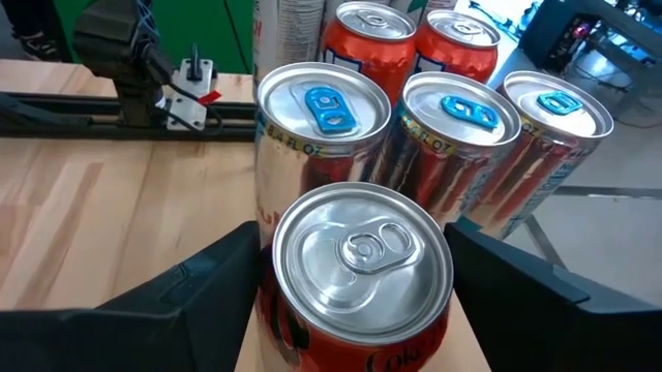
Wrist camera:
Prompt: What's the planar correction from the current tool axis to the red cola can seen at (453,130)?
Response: right by 0.038 m and up by 0.028 m

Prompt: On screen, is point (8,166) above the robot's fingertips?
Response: yes

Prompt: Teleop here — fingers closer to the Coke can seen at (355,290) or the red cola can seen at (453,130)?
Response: the Coke can

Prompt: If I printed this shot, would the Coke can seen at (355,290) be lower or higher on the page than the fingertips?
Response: lower

